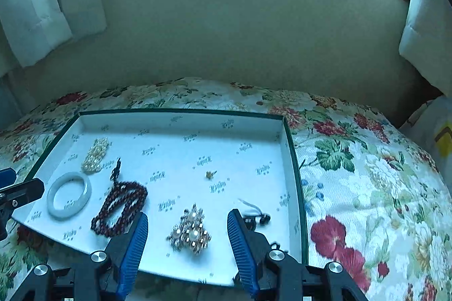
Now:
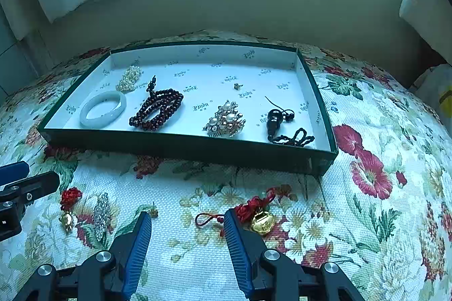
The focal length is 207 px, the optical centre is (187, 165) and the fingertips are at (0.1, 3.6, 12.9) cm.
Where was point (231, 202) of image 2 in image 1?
out of view
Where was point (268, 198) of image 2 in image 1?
out of view
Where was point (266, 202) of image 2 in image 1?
out of view
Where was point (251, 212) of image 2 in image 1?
out of view
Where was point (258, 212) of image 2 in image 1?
out of view
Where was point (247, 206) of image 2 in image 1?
out of view
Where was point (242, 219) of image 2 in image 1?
out of view
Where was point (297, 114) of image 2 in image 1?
[275, 213]
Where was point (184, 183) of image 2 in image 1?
out of view
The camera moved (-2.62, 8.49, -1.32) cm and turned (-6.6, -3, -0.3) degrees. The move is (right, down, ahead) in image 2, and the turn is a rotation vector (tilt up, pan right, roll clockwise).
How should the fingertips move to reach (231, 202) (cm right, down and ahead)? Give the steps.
Match in image 1: out of view, so can't triangulate
Depth ~ 16.1 cm
Right of the camera = (x - centre x) * depth / focal length = (231 - 187) * 16.1 / 207 = 3.4 cm
Down from the camera = (y - centre y) * depth / focal length = (202 - 165) * 16.1 / 207 = 2.9 cm
Offset = (right, down, depth) - fingertips = (3.4, 2.9, 16.1) - (0.1, 3.6, 12.9) = (3.3, -0.7, 3.2) cm
Between the fingers? no
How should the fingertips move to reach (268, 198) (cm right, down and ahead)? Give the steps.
Match in image 1: out of view, so can't triangulate
Depth ~ 14.6 cm
Right of the camera ~ 6.1 cm
Down from the camera ~ 2.5 cm
Offset = (right, down, depth) - fingertips = (6.1, 2.5, 14.6) - (0.1, 3.6, 12.9) = (6.0, -1.1, 1.7) cm
Between the fingers? no
